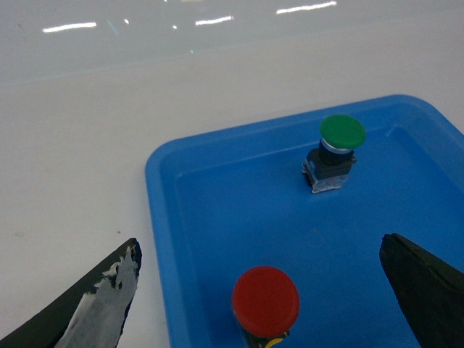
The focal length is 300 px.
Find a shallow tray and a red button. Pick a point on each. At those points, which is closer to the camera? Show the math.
Shallow tray: at (156, 189), depth ≈ 25.8 cm
Red button: at (265, 301), depth ≈ 16.1 cm
Depths: 16.1 < 25.8
Closer: red button
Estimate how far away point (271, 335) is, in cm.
15.2
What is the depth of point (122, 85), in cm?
39.7
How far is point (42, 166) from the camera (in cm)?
31.2
